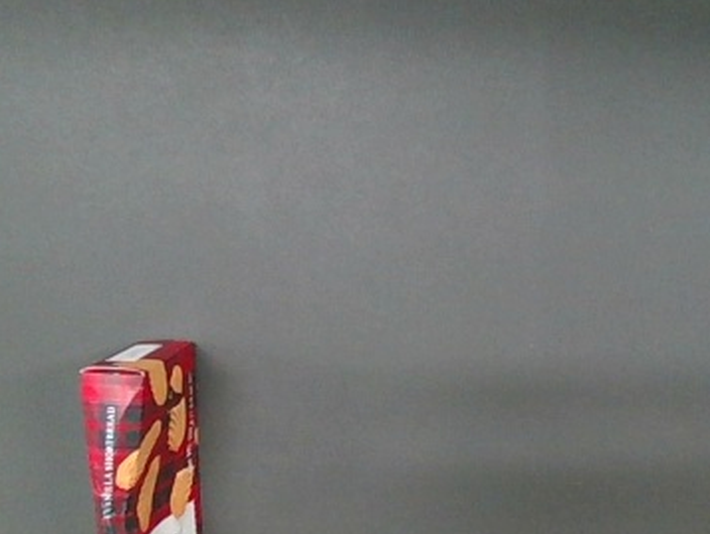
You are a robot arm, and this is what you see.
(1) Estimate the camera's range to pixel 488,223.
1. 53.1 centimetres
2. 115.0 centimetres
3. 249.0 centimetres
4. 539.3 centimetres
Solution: 1
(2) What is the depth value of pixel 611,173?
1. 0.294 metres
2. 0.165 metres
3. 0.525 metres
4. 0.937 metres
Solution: 3
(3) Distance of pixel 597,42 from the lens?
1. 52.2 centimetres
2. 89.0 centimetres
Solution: 1
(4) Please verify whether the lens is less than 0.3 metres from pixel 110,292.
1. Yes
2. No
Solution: 2
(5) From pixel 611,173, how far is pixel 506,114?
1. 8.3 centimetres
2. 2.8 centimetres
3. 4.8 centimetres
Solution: 1
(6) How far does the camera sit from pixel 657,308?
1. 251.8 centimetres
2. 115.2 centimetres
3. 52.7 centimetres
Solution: 3
